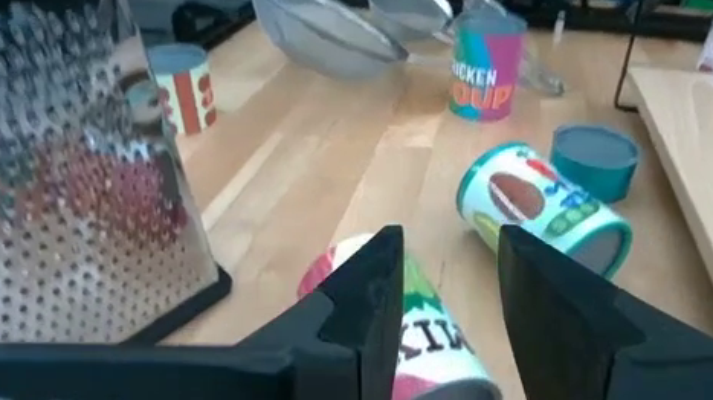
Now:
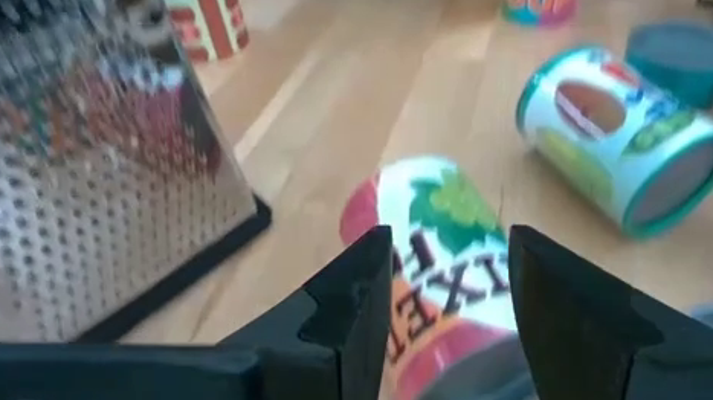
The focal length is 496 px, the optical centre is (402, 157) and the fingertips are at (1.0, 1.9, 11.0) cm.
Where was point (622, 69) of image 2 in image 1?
[543, 165]
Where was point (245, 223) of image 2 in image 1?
[206, 290]
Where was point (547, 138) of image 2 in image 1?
[482, 221]
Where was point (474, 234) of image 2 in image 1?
[414, 301]
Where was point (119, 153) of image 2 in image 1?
[101, 219]
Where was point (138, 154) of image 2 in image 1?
[120, 222]
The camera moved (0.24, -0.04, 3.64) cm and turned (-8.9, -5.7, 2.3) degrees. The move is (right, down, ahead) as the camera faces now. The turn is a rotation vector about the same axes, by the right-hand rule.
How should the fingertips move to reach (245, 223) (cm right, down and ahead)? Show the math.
In image 1: (206, 290)
Lens distortion: small
Corrected for the turn = (206, 290) rotated by (8.9, 5.7, -2.3) degrees = (269, 213)
Disparity in x = 269 - 245 = 24 px
Pixels from centre = 269 - 402 = -133 px
Depth = (focal length · move right - pixels from centre · move ahead) / disparity = (496 · 0.24 - (-133) · 3.64) / 24 = (119.04 - (-484.12)) / 24 = 603.16 / 24 = 25.1 cm
Right of the camera = (x - centre x) · depth / focal length = (245 - 402) · 25.1 / 496 = -7.9 cm
Down from the camera = (y - centre y) · depth / focal length = (223 - 157) · 25.1 / 496 = 3.3 cm
From the fingertips = (right, down, depth) - fingertips = (-7.9, 3.3, 25.1) - (1.0, 1.9, 11.0) = (-8.9, 1.4, 14.1) cm
Between the fingers? no
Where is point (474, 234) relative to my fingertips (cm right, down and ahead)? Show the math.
In image 1: (414, 301)
Lens distortion: small
Corrected for the turn = (414, 301) rotated by (8.9, 5.7, -2.3) degrees = (467, 220)
Disparity in y = 220 - 234 = -14 px
Pixels from centre = 220 - 157 = 63 px
Depth = (focal length · move down - pixels from centre · move ahead) / disparity = (496 · (-0.04) - 63 · 3.64) / (-14) = (-19.84 - 229.32) / (-14) = -249.16 / (-14) = 17.8 cm
Right of the camera = (x - centre x) · depth / focal length = (474 - 402) · 17.8 / 496 = 2.6 cm
Down from the camera = (y - centre y) · depth / focal length = (234 - 157) · 17.8 / 496 = 2.8 cm
From the fingertips = (right, down, depth) - fingertips = (2.6, 2.8, 17.8) - (1.0, 1.9, 11.0) = (1.6, 0.9, 6.8) cm
Between the fingers? no
